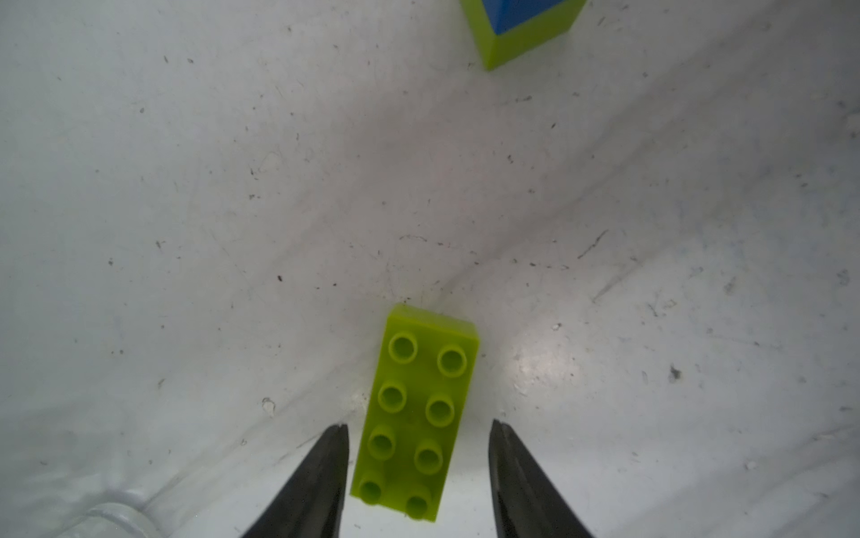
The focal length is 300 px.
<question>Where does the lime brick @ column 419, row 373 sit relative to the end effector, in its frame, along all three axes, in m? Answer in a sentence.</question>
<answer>Along the gripper's own axes, the lime brick @ column 419, row 373 is offset from the fingertips by 0.001 meters to the left, 0.017 meters up and 0.010 meters forward.</answer>
